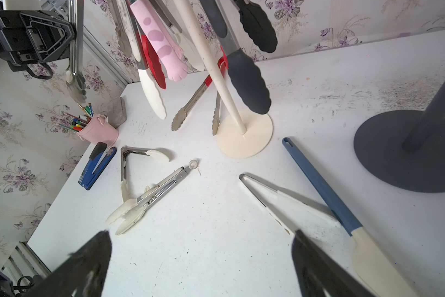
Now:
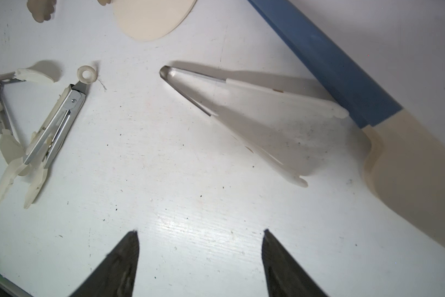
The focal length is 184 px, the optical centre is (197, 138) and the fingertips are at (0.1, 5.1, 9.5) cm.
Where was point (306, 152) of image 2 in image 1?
[320, 244]
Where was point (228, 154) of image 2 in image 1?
[273, 233]
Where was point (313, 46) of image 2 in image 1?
[322, 188]
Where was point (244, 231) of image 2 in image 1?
[278, 288]
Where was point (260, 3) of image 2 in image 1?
[298, 161]
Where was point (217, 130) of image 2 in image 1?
[267, 216]
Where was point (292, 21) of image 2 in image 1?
[313, 174]
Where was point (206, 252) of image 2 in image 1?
out of view
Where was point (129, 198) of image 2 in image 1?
[199, 246]
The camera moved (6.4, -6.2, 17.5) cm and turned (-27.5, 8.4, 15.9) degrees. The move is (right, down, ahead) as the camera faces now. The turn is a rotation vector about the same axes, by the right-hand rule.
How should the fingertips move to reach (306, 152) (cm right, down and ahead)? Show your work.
In image 1: (320, 244)
Lens distortion: small, but non-square pixels can throw off triangulation
Depth ≈ 16.1 cm
Right of the camera = (x - centre x) * depth / focal length = (306 - 197) * 16.1 / 184 = 9.5 cm
Down from the camera = (y - centre y) * depth / focal length = (152 - 138) * 16.1 / 184 = 1.2 cm
Offset = (right, down, depth) - fingertips = (9.5, 1.2, 16.1) - (0.1, 5.1, 9.5) = (9.4, -3.9, 6.6) cm
If I closed now, would that point be between the fingertips? no
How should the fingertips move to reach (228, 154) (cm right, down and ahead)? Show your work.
In image 1: (273, 233)
Lens distortion: small, but non-square pixels can throw off triangulation
Depth ≈ 18.7 cm
Right of the camera = (x - centre x) * depth / focal length = (228 - 197) * 18.7 / 184 = 3.2 cm
Down from the camera = (y - centre y) * depth / focal length = (154 - 138) * 18.7 / 184 = 1.6 cm
Offset = (right, down, depth) - fingertips = (3.2, 1.6, 18.7) - (0.1, 5.1, 9.5) = (3.1, -3.5, 9.2) cm
If I closed now, would that point be between the fingertips? no
